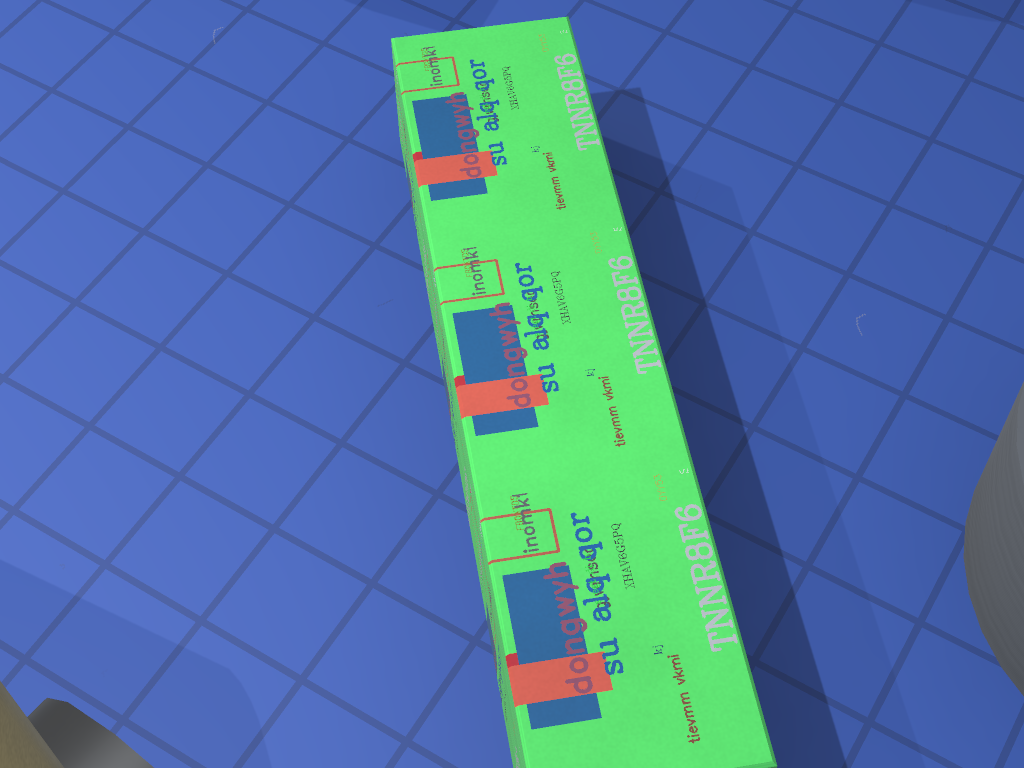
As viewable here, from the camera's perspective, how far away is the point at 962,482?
380mm

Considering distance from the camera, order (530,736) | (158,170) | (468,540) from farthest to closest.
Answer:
1. (158,170)
2. (468,540)
3. (530,736)

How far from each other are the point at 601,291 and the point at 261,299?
9.8 centimetres

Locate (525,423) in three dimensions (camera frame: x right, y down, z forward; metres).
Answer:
(0.003, 0.008, 0.343)

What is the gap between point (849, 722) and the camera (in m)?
0.345

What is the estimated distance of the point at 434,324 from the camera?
0.400 meters

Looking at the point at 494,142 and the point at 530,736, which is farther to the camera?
the point at 494,142

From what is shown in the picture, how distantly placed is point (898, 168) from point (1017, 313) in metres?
0.055

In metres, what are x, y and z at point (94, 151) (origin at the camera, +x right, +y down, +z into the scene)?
(-0.115, -0.064, 0.442)

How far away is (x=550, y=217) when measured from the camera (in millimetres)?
376

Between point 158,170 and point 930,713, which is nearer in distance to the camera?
point 930,713

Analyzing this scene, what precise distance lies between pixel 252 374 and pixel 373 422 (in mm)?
34

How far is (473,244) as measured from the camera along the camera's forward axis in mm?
371

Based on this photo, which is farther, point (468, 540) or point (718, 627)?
point (468, 540)

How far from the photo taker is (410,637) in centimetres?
35.7

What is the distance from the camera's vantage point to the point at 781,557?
1.209ft

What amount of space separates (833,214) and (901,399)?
61 mm

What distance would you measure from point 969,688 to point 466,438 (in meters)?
0.123

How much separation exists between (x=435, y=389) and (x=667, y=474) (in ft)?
0.267

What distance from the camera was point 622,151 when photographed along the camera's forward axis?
1.446 feet

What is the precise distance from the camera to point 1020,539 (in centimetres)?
32.9

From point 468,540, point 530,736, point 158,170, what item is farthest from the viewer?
point 158,170

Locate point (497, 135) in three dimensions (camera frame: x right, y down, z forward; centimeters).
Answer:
(-0.4, -6.1, 39.1)
